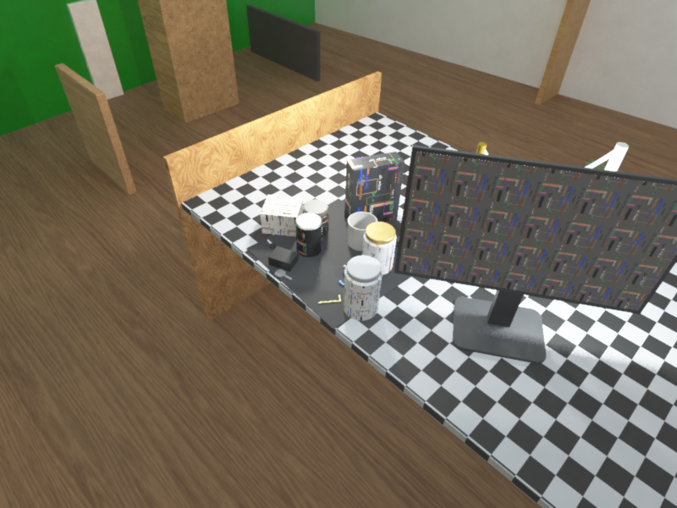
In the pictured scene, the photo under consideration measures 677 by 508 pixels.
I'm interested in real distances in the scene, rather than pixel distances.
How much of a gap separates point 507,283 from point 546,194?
0.248m

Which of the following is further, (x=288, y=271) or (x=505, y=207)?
(x=288, y=271)

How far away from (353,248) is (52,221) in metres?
1.803

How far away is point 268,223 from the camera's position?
1419mm

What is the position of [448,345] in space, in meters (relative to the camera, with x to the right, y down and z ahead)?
(0.268, 0.223, 1.159)

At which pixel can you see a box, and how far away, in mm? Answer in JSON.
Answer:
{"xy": [283, 258], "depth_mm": 1322}

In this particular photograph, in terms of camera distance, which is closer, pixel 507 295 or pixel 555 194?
pixel 555 194

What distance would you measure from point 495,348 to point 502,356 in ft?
0.080

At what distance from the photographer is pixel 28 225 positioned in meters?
2.383

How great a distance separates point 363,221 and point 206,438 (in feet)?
2.948

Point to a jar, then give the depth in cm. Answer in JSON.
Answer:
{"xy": [380, 244], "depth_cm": 124.5}

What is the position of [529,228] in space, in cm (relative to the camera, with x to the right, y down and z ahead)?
(38.9, -5.3, 97.3)

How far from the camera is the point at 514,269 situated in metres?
1.054

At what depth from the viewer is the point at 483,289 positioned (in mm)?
1298

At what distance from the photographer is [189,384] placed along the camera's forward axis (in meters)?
1.745

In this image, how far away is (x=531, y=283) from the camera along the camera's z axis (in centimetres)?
106.9

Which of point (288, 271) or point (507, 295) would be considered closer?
point (507, 295)

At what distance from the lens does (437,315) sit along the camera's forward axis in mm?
1228

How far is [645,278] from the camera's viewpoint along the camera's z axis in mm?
994

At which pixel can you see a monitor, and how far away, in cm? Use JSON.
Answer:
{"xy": [533, 240], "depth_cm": 99.2}
